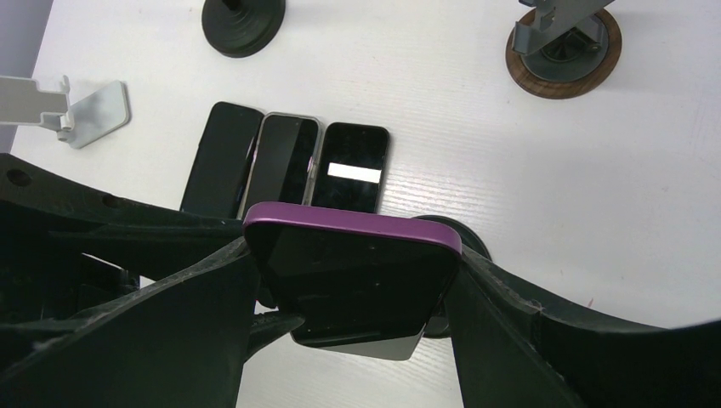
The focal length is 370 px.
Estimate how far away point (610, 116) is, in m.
0.315
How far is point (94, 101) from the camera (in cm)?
51.2
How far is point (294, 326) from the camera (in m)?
0.170
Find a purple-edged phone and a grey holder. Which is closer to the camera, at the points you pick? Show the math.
Purple-edged phone: at (359, 268), depth ≈ 12.3 cm
Grey holder: at (83, 121), depth ≈ 51.4 cm
Compare the depths: 12.3 < 51.4
Answer: purple-edged phone
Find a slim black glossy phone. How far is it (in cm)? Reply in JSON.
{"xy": [289, 139], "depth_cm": 40.1}
